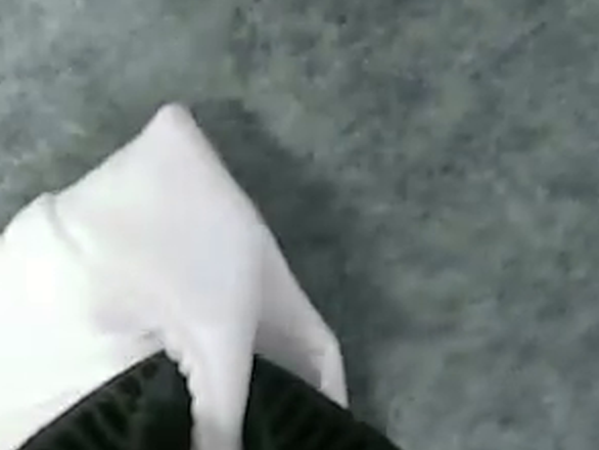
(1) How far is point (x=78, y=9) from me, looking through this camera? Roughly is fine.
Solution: About 11 cm from the camera.
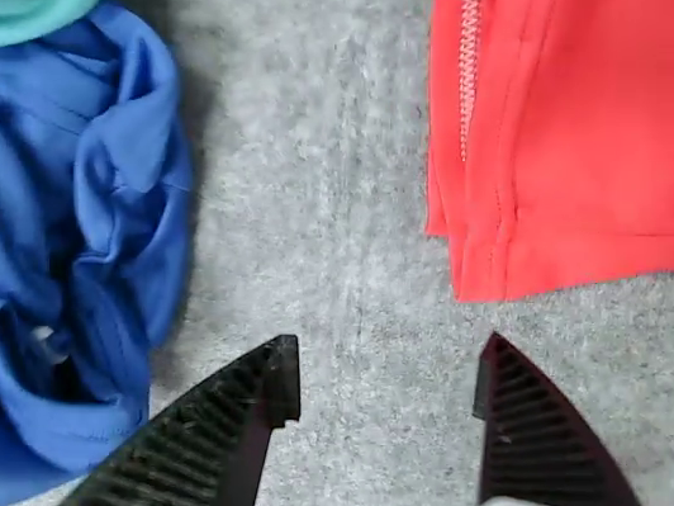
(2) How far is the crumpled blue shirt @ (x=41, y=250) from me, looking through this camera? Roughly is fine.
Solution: About 18 cm from the camera.
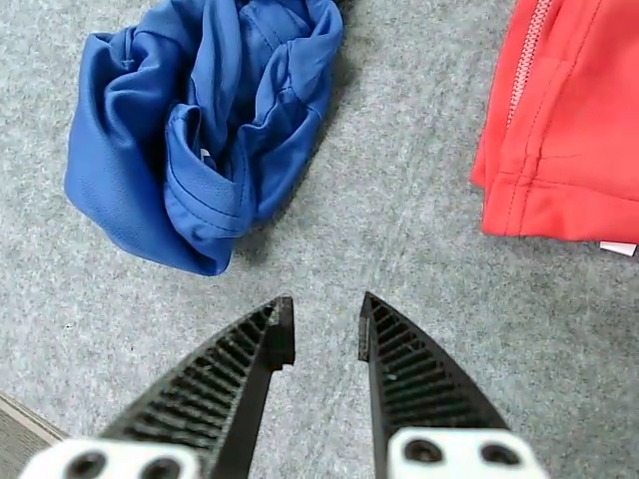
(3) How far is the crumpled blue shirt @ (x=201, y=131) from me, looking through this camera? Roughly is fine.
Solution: About 23 cm from the camera.
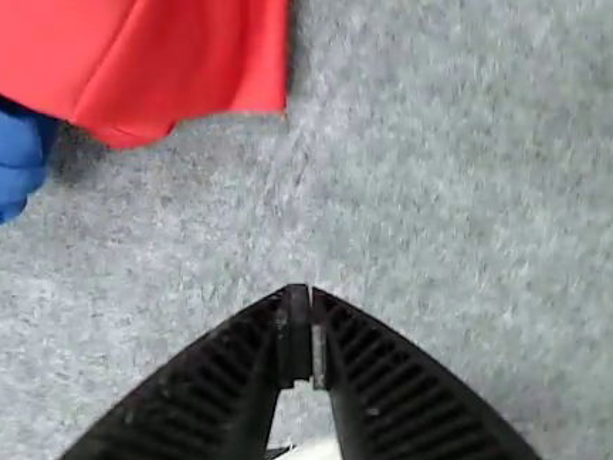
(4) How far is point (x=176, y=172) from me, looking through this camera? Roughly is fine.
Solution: About 24 cm from the camera.
